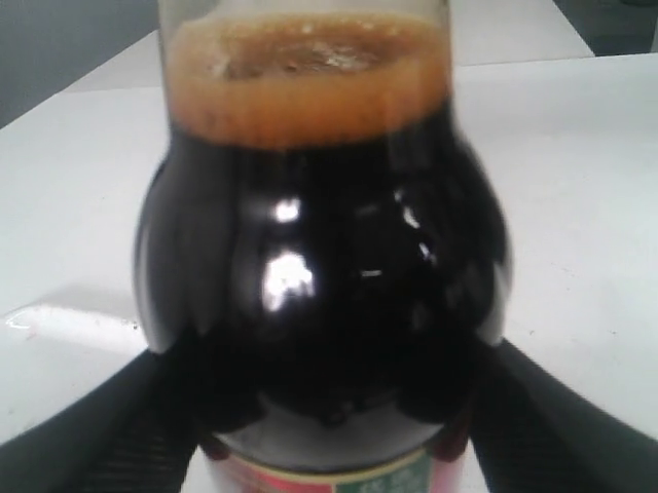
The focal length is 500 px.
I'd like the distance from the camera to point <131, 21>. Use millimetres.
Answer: 1356 mm
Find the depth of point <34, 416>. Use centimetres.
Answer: 26 cm
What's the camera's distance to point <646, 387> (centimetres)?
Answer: 22 cm
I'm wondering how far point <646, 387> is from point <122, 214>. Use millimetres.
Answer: 366 mm
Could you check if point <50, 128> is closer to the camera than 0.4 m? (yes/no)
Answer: No
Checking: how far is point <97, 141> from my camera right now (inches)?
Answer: 21 in
